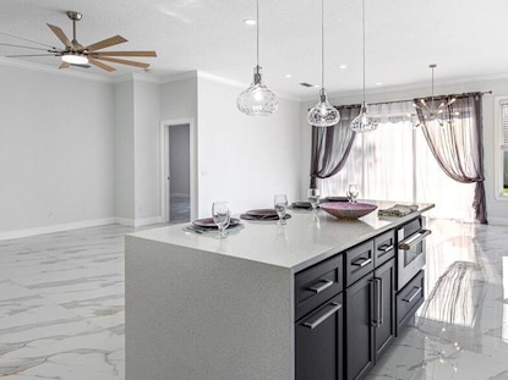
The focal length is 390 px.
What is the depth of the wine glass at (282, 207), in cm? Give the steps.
Edges: (280, 194), (282, 223)
Real size ≈ 18.4 cm
Apparent size = √((282 - 280)² + (223 - 194)²) = 29 px
Depth = focal length × real size / apparent size = 390 × 18.4 / 29 = 247.4 cm
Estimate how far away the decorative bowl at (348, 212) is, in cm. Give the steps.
Edges: (319, 207), (377, 207)
Real size ≈ 36.7 cm
Apparent size = 377 - 319 = 58 px
Depth = focal length × real size / apparent size = 390 × 36.7 / 58 = 246.8 cm
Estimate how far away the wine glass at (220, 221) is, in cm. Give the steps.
Edges: (220, 201), (223, 236)
Real size ≈ 17.7 cm
Apparent size = √((223 - 220)² + (236 - 201)²) = 35 px
Depth = focal length × real size / apparent size = 390 × 17.7 / 35 = 197.2 cm
